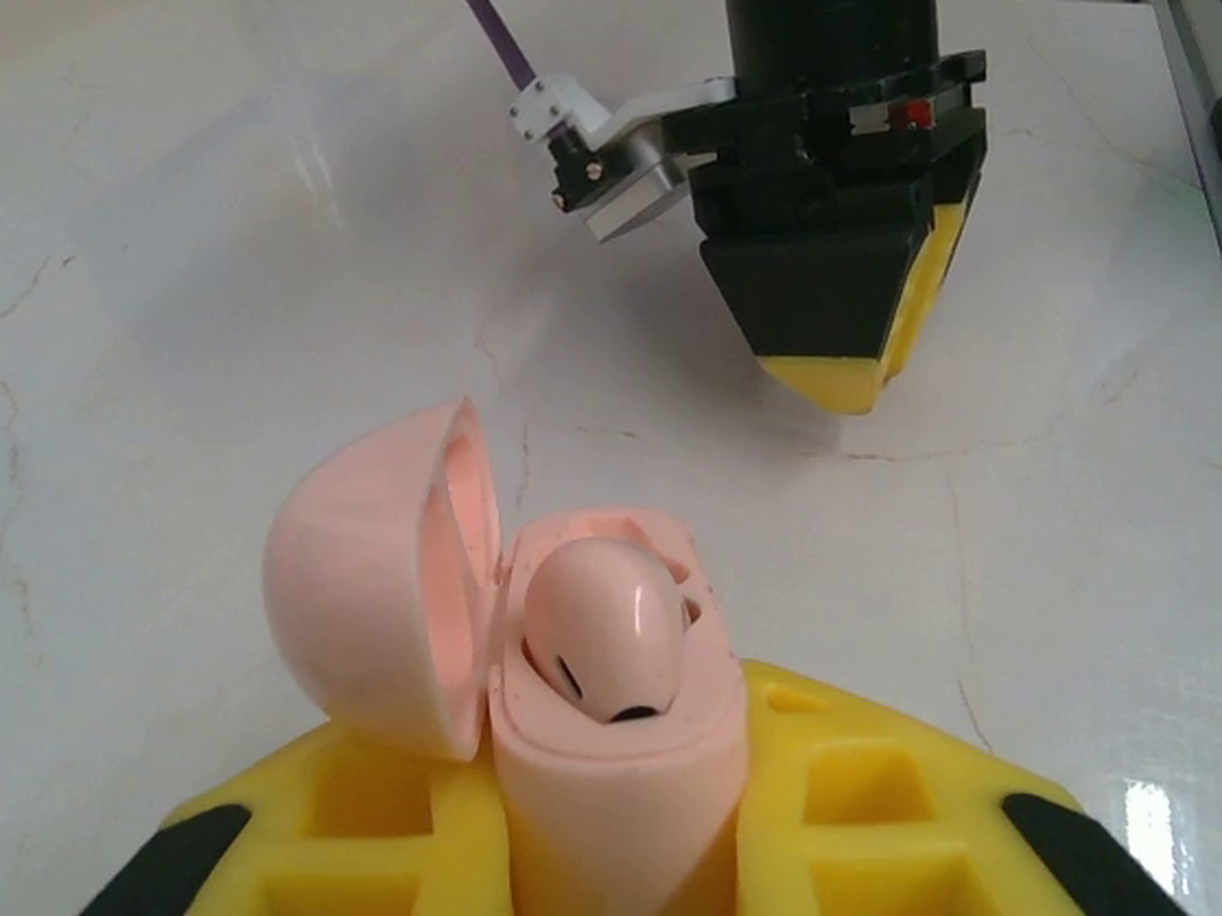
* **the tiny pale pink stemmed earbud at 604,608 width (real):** 0.5 in.
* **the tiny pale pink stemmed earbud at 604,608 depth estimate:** 2.7 in.
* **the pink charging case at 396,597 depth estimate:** 2.4 in.
